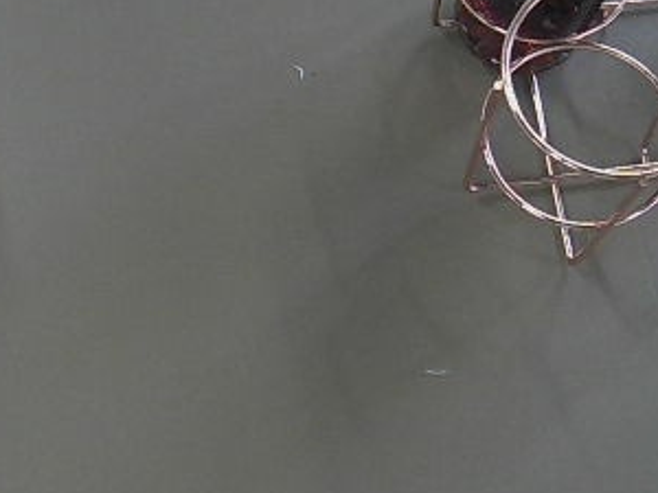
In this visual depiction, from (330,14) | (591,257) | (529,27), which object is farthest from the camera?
(330,14)

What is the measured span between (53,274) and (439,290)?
180mm

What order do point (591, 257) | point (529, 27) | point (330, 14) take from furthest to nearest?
1. point (330, 14)
2. point (591, 257)
3. point (529, 27)

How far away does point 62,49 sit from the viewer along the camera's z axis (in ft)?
1.683

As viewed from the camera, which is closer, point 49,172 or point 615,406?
point 615,406

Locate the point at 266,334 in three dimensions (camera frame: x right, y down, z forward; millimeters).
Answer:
(-29, 40, 469)

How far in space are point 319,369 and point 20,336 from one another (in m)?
0.137

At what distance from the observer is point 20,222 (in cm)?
48.6

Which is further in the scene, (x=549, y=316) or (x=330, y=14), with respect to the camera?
(x=330, y=14)

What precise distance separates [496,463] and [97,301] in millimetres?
197

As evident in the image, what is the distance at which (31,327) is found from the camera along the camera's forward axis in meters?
0.471

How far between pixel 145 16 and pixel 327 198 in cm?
13.3

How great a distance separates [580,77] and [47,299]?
0.279 meters

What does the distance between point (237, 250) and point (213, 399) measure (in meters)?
0.071

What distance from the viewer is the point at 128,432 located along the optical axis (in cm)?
45.6

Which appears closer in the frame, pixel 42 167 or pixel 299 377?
pixel 299 377

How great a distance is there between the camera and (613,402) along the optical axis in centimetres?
45.8

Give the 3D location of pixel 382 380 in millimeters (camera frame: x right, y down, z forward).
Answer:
(24, 61, 462)

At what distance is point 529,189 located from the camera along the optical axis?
0.490 metres

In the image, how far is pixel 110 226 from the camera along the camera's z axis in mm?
485

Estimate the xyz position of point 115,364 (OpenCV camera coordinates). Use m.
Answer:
(-0.097, 0.054, 0.465)

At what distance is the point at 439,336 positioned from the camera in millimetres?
468

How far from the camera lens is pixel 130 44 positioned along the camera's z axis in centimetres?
51.3
